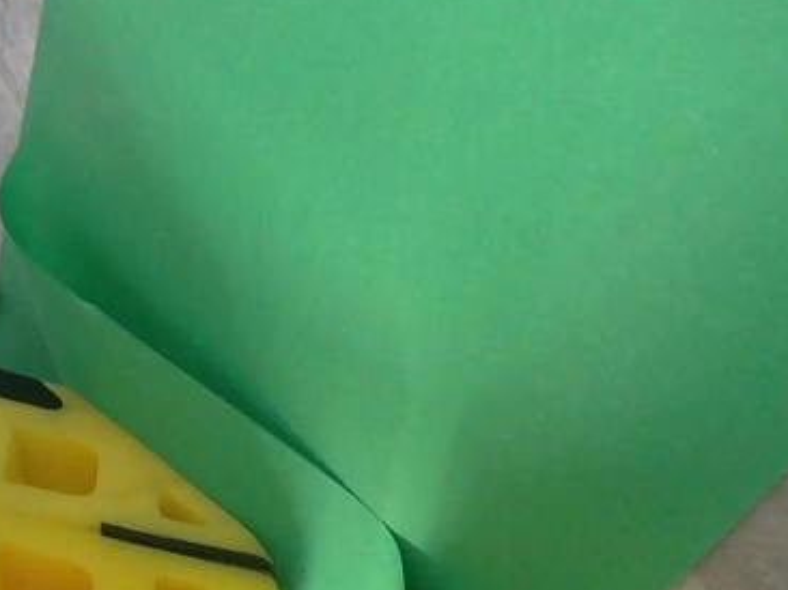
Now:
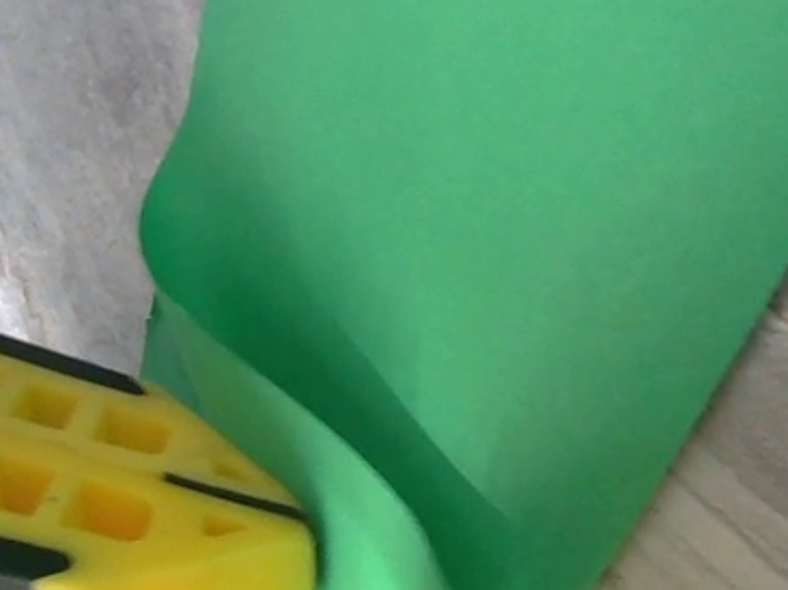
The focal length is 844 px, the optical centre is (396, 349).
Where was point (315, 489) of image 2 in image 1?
moved
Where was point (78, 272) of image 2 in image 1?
out of view
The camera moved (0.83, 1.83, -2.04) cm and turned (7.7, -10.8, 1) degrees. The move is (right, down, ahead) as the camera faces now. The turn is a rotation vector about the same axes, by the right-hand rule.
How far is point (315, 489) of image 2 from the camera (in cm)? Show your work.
Match in image 1: it moved, so can't triangulate
Depth by eye ≈ 11.8 cm
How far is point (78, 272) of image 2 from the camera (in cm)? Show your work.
Match in image 1: out of view, so can't triangulate
Depth by eye ≈ 17.6 cm
